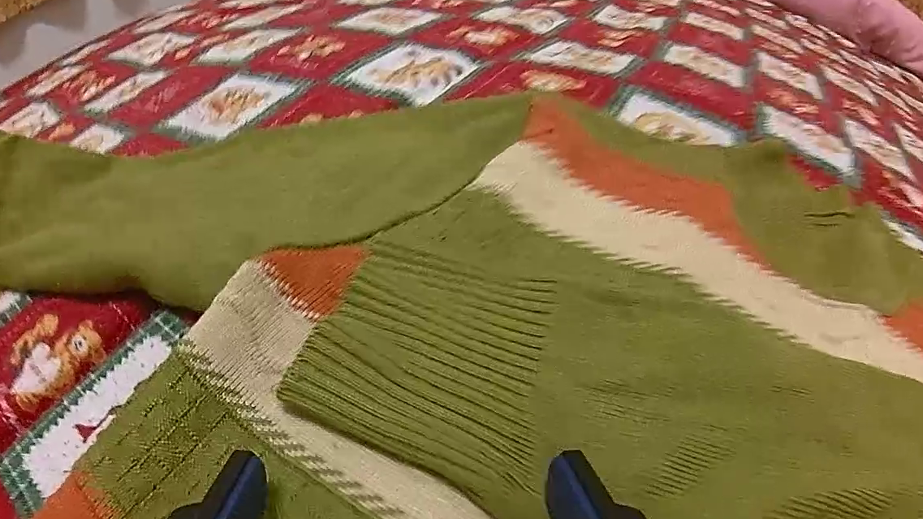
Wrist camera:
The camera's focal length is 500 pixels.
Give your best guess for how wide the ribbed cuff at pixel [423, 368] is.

6.9 centimeters

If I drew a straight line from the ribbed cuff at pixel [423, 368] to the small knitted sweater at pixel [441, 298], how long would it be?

2.7 centimeters

